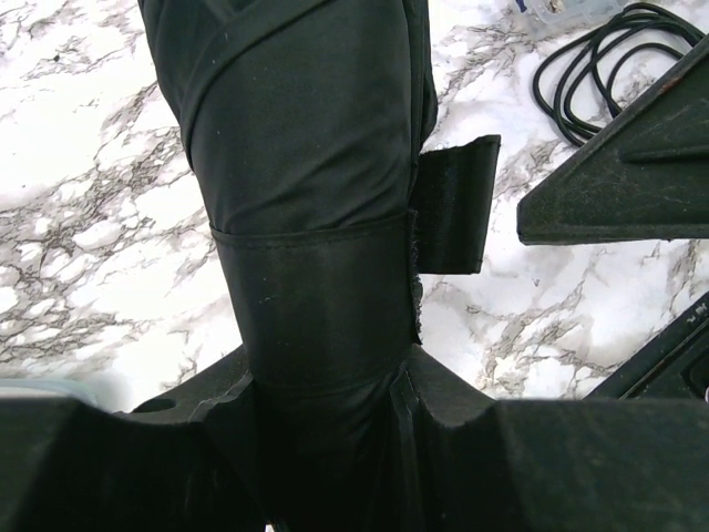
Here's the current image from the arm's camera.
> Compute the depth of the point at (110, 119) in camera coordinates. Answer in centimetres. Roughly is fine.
About 40 cm
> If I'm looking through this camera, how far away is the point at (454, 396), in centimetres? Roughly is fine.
About 8 cm
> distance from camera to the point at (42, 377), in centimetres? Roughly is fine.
About 35 cm
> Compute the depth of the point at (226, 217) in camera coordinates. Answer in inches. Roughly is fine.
About 3 in
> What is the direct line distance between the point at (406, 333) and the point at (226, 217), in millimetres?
About 45 mm
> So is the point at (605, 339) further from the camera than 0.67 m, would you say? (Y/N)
N
